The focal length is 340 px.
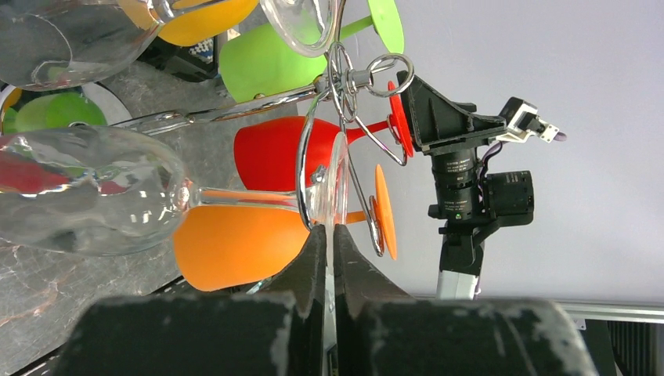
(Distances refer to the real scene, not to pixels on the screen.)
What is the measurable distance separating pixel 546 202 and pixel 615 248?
0.524 ft

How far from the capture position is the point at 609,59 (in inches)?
25.02

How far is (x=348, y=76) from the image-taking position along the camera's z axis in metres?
0.231

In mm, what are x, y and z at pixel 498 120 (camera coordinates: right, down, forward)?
(182, -78, 380)

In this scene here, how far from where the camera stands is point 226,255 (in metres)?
0.263

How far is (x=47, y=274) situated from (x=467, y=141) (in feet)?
1.533

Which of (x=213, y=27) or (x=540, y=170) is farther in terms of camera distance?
(x=540, y=170)

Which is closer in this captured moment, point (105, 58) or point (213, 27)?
point (105, 58)

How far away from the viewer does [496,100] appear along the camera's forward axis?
72.1 centimetres

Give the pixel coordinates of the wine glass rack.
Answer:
(235,110)

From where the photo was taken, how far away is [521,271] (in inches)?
30.44

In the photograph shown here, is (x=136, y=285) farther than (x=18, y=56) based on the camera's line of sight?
Yes

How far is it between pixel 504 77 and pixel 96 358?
0.813m

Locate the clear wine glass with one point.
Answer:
[86, 196]

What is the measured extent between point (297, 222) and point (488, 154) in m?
0.297

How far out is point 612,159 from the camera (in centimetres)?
66.6

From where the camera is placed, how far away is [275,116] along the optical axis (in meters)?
0.744

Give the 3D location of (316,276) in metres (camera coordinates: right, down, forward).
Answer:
(-0.005, 0.023, 0.088)

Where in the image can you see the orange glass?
(235,247)

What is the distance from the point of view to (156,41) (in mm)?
407
